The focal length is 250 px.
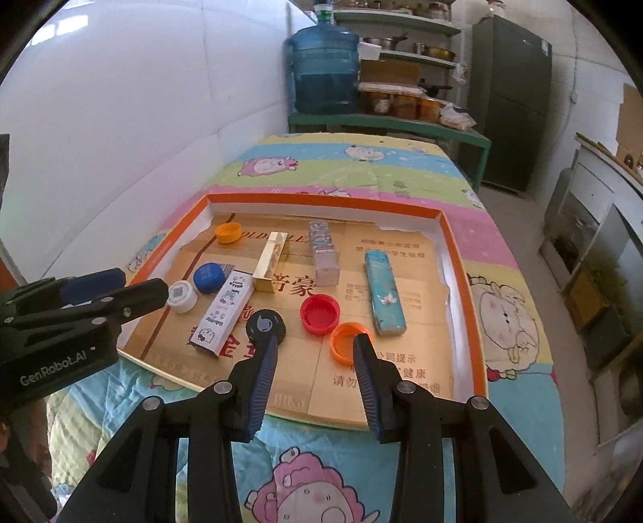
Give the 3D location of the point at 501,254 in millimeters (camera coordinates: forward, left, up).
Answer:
(250, -234, 26)

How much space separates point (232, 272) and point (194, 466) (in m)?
0.186

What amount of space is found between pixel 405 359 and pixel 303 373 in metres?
0.076

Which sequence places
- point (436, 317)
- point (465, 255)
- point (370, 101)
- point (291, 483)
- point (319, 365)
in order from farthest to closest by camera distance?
point (370, 101) → point (465, 255) → point (436, 317) → point (319, 365) → point (291, 483)

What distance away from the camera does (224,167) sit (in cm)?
48.0

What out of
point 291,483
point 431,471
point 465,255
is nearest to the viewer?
point 431,471

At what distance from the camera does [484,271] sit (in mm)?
231

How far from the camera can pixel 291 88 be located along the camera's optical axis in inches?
30.95

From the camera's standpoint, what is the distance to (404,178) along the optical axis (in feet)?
1.277

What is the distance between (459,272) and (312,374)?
15.1cm

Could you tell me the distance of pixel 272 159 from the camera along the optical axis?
471 millimetres

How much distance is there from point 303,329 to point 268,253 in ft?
0.253

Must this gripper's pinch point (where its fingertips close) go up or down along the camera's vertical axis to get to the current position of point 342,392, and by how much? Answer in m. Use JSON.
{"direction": "down", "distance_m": 0.043}

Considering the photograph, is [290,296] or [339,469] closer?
[339,469]

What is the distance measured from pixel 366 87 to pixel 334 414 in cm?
104.3

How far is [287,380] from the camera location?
16.3cm

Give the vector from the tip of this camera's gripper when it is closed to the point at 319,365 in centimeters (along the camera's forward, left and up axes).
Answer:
(4.1, -0.1, -2.8)

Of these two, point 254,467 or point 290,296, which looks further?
point 290,296

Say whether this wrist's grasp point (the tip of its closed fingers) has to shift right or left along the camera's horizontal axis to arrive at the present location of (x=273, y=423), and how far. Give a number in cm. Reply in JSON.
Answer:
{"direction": "left", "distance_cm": 2.9}

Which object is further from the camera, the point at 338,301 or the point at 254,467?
the point at 338,301

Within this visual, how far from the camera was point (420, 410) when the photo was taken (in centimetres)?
6.5

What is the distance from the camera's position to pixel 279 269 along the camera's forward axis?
0.757 ft

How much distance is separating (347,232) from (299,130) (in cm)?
82.9

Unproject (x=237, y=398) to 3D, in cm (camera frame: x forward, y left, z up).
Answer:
(7.5, 2.7, -4.2)

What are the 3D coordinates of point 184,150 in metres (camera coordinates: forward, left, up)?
(0.350, 0.230, 0.219)

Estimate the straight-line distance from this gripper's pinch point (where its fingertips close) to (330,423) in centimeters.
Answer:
5.5

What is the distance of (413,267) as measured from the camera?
0.763 feet
